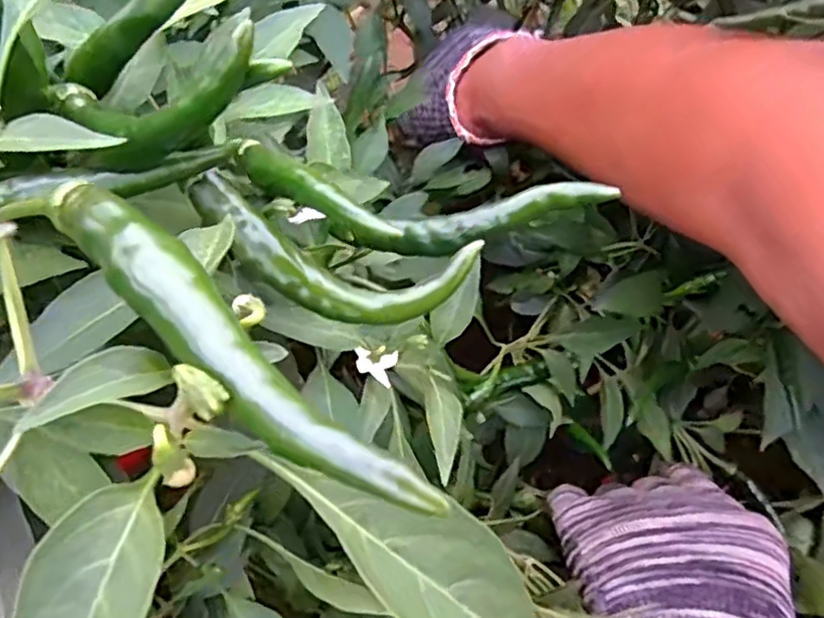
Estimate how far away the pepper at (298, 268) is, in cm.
14.7
